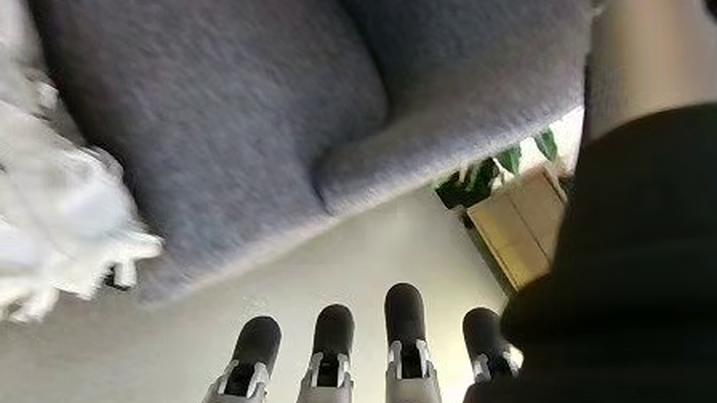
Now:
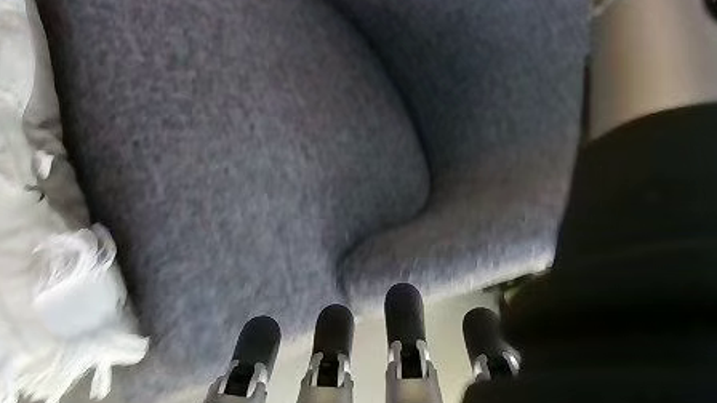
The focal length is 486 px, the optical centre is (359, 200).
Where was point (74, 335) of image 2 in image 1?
[97, 234]
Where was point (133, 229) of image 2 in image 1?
[128, 147]
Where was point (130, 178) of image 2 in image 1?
[119, 103]
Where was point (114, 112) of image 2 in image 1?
[95, 46]
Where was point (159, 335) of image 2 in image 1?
[167, 234]
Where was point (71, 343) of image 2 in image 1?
[95, 242]
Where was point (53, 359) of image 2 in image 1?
[82, 256]
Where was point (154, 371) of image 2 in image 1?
[167, 266]
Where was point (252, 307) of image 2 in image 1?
[244, 209]
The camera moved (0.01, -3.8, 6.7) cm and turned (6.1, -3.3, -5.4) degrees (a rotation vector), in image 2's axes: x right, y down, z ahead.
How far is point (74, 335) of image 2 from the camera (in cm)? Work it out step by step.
Match in image 1: (97, 234)
Lens distortion: small
Without the rotation = (97, 234) rotated by (-6.1, 3.3, 5.4) degrees = (125, 262)
Parallax in y = 262 - 335 = -73 px
Pixels from centre = 262 - 200 = 62 px
Depth = (focal length * move down - pixels from centre * move ahead) / parallax = (486 * (-3.8) - 62 * 6.7) / (-73) = (-1846.8 - 415.4) / (-73) = -2262.2 / (-73) = 31.0 cm
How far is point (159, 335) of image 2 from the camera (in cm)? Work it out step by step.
Match in image 1: (167, 234)
Lens distortion: small
Without the rotation = (167, 234) rotated by (-6.1, 3.3, 5.4) degrees = (192, 268)
Parallax in y = 268 - 335 = -67 px
Pixels from centre = 268 - 200 = 68 px
Depth = (focal length * move down - pixels from centre * move ahead) / parallax = (486 * (-3.8) - 68 * 6.7) / (-67) = (-1846.8 - 455.6) / (-67) = -2302.4 / (-67) = 34.4 cm
